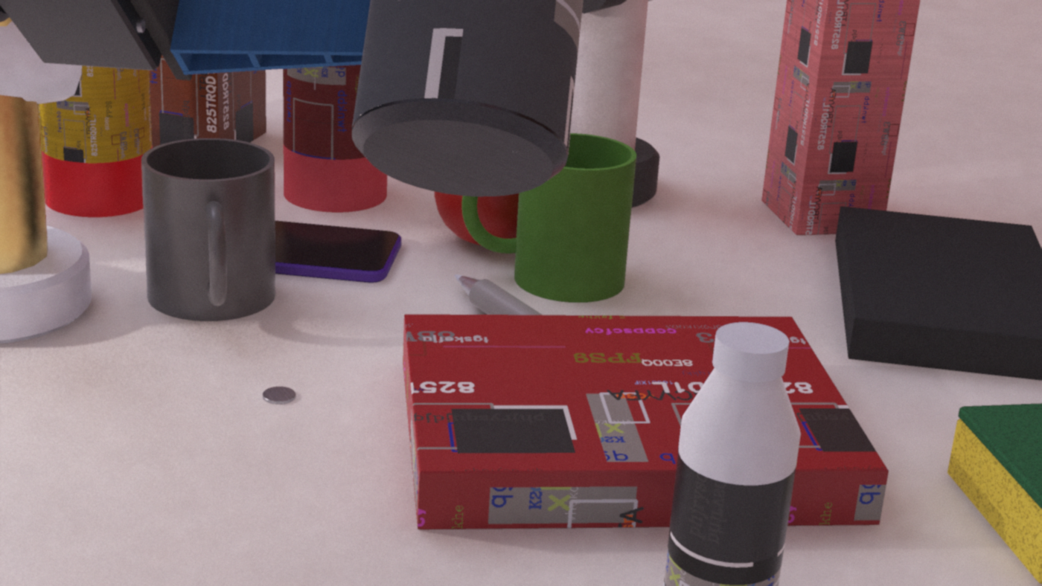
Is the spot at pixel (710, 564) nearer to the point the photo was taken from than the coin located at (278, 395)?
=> yes
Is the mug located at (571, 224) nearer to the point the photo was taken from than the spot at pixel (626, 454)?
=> no
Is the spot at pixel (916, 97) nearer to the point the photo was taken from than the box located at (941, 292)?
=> no
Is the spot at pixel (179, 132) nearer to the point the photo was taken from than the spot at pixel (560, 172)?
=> no
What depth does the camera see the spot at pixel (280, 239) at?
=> 1.060 m
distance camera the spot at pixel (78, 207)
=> 1.095 m
